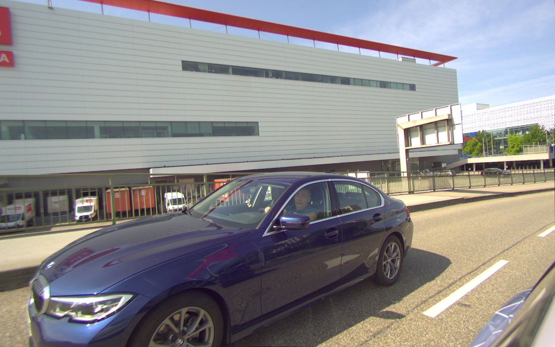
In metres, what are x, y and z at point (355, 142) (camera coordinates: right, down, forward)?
(17.52, -5.64, 61.31)

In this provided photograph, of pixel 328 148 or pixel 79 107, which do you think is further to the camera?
pixel 328 148

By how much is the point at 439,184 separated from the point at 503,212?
8.45m

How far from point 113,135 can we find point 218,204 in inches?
1703

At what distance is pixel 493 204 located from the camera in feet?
39.9

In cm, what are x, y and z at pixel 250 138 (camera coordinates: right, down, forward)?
(-408, -539, 5036)

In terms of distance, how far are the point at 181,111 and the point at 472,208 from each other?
4193 cm

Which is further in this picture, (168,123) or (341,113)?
(341,113)

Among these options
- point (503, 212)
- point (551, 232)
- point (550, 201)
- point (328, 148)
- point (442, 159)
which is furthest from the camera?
point (442, 159)

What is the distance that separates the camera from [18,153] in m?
36.0

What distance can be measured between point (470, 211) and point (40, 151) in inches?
1806

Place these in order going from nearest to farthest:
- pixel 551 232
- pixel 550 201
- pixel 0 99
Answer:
pixel 551 232, pixel 550 201, pixel 0 99

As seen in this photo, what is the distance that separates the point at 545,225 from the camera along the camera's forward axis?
7.77 m

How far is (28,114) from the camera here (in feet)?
120

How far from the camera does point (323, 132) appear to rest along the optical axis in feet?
189

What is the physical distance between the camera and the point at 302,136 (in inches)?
2175

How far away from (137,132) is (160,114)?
13.9 feet

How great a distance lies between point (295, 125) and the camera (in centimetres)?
5454

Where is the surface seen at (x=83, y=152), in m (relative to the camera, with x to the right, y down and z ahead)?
(-25.90, -2.33, 39.14)

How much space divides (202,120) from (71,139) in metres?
18.0

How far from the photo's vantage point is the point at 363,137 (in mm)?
62362

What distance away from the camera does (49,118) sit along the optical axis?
3752 centimetres

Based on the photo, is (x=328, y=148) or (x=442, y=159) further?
(x=442, y=159)
